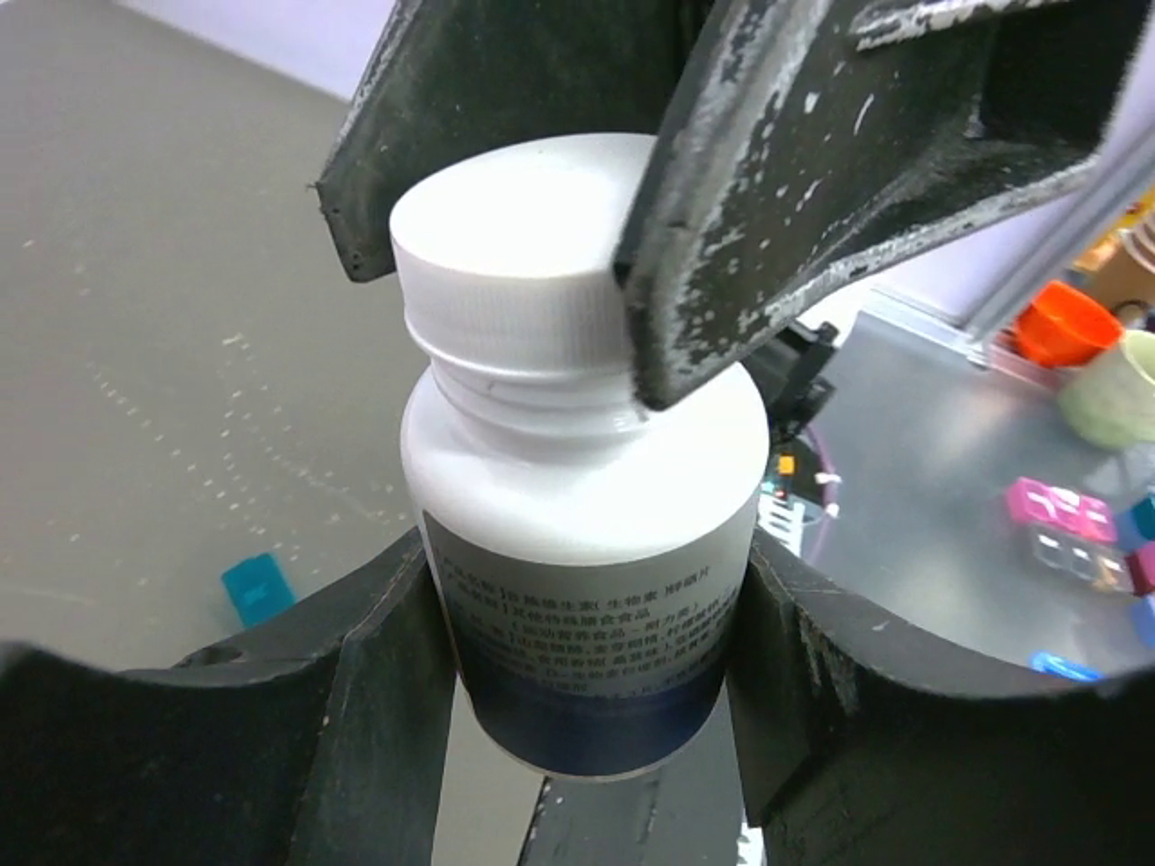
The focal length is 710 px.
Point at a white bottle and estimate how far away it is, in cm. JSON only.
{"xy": [587, 518], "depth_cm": 8.0}
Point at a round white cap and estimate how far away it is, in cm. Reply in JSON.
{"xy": [508, 235], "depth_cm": 6.8}
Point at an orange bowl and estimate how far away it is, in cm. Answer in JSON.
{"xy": [1065, 329], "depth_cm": 71.0}
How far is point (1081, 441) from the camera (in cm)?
70.3
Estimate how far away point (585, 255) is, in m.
0.064
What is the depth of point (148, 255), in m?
0.531
